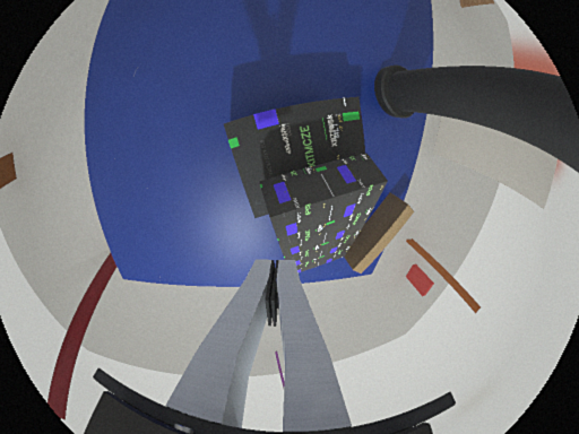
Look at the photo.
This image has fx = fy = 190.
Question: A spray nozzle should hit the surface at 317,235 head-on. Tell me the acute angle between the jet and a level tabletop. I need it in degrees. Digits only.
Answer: 60

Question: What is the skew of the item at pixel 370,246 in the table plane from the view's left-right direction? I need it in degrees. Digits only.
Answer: 54

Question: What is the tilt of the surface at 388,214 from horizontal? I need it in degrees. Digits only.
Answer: 90

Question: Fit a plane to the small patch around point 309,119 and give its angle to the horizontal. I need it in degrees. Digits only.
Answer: 0

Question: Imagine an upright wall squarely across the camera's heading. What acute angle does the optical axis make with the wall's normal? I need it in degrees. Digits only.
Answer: 58

